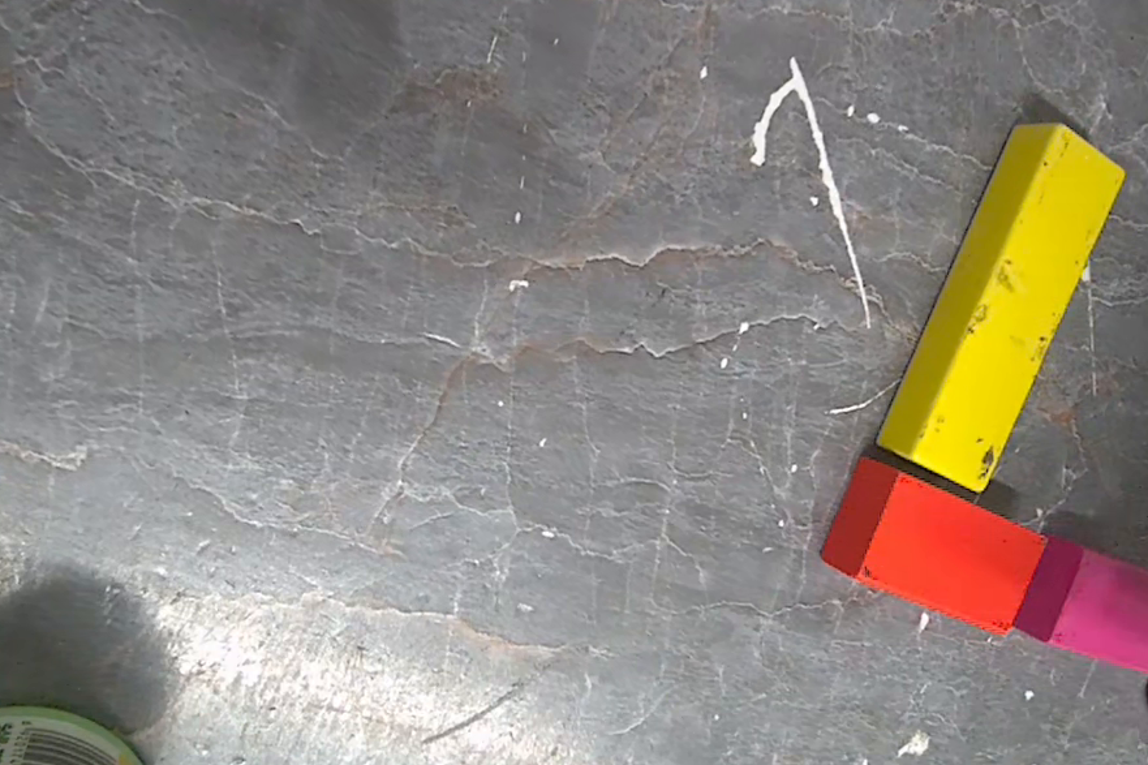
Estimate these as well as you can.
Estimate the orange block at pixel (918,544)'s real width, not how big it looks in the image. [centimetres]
2.8 cm.
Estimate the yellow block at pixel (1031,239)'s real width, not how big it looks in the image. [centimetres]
3.1 cm.
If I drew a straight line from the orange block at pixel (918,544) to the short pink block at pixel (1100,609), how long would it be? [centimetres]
7.1 cm.
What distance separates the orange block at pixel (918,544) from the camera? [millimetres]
231 mm.
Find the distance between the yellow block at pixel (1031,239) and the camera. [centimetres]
22.6 cm.
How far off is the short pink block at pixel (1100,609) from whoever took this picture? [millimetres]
253 mm.
